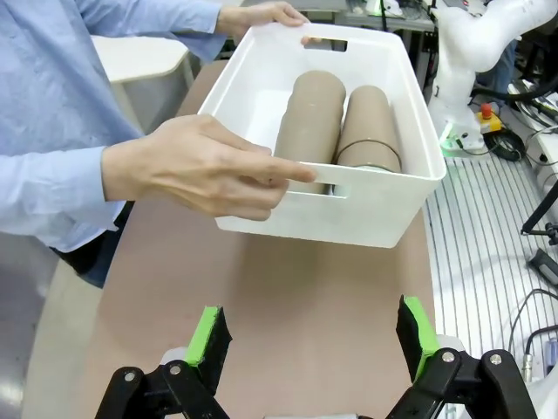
pixel (415, 317) or pixel (208, 181) in front ... pixel (415, 317)
pixel (289, 57) or pixel (413, 137) nearer camera ... pixel (413, 137)
farther from lens, pixel (180, 353) or pixel (261, 24) ... pixel (261, 24)
